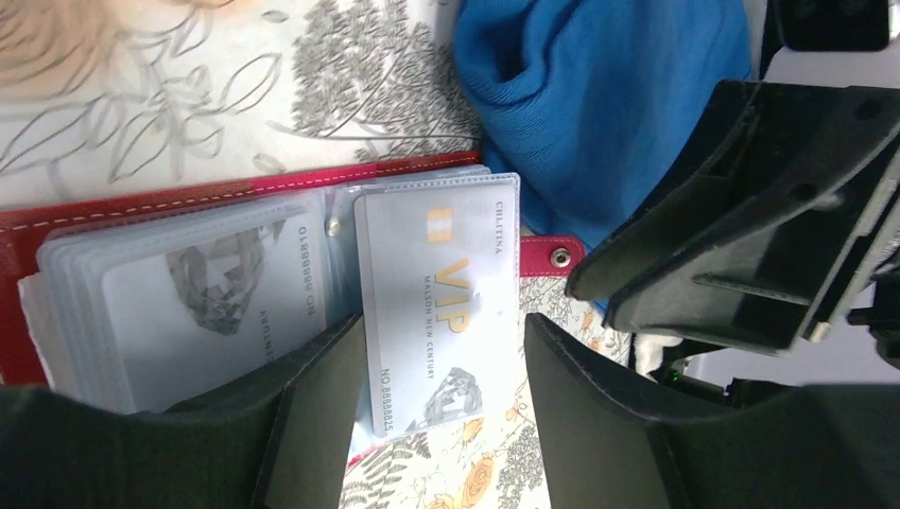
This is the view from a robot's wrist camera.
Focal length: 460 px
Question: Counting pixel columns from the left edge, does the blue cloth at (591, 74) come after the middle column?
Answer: yes

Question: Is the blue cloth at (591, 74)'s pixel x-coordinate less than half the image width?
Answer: no

